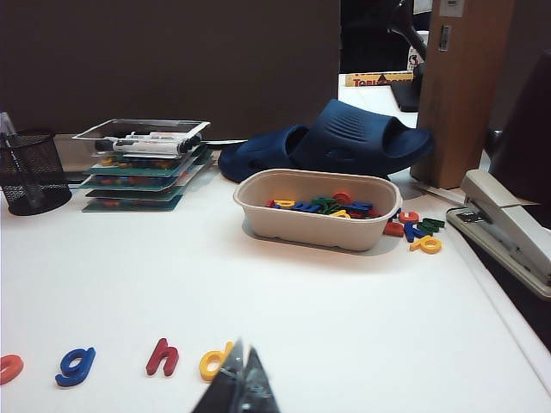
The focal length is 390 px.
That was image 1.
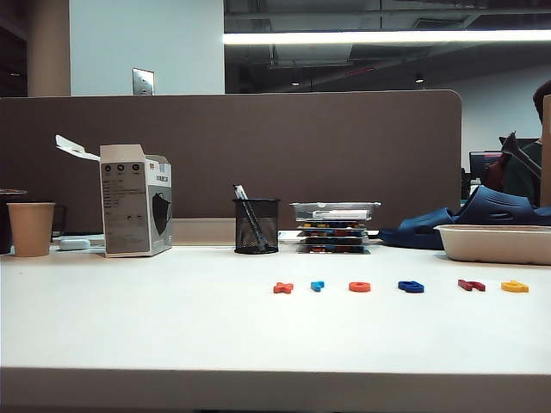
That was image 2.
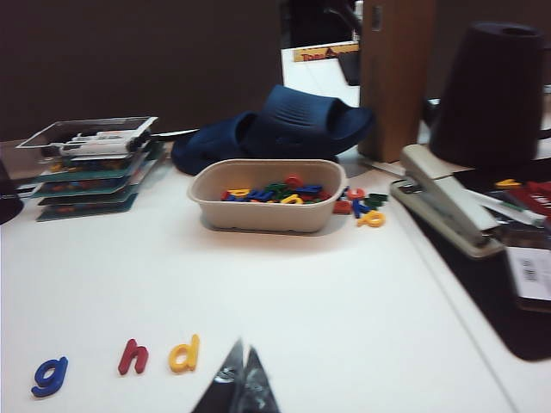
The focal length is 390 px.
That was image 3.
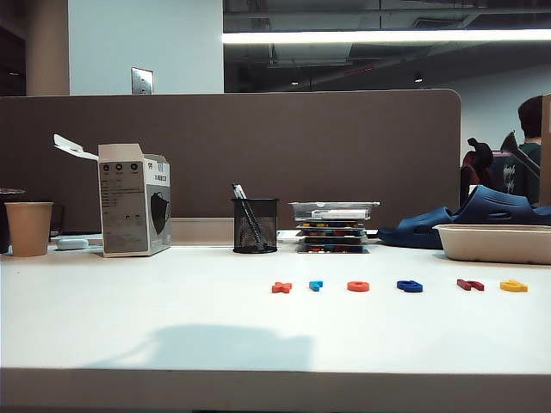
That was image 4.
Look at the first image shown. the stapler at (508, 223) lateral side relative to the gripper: Right
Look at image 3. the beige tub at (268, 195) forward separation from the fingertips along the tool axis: 38 cm
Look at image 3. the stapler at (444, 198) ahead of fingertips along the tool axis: 30 cm
